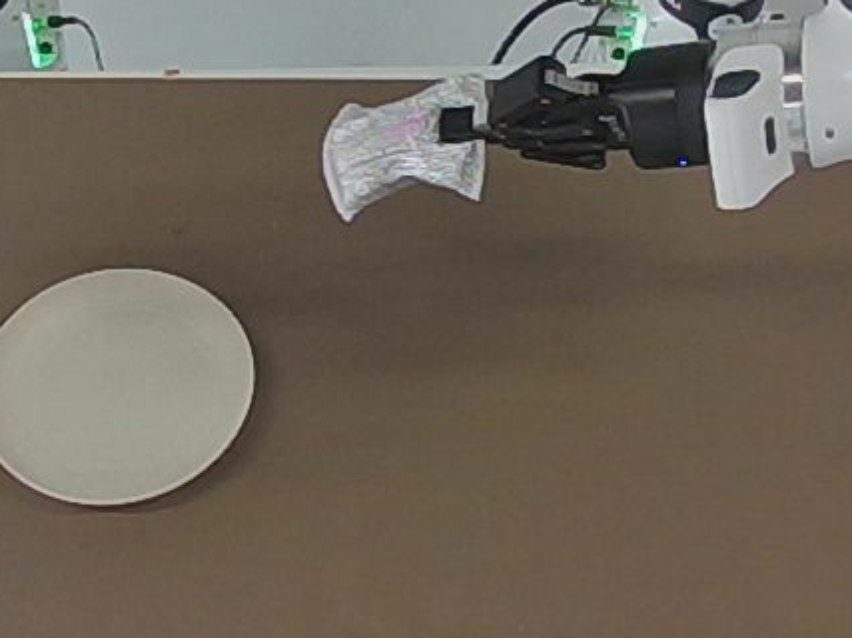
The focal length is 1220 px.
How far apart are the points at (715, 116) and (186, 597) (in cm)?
52.4
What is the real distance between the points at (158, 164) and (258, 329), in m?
0.22
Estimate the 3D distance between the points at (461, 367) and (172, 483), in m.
0.27
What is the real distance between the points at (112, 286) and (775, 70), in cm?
60.0
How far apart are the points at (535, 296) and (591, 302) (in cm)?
4.9
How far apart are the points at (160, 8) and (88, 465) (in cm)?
115.5
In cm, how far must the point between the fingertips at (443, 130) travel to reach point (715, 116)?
21.1
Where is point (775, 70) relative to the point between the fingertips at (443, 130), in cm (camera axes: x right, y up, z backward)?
16.8, 1.1, 14.7
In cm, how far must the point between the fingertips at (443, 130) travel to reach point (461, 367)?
29.0
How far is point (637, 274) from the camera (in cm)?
110.8
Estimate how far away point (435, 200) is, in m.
1.16
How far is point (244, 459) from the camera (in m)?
0.99
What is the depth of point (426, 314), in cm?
107.9
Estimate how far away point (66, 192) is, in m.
1.16
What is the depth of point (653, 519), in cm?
96.7
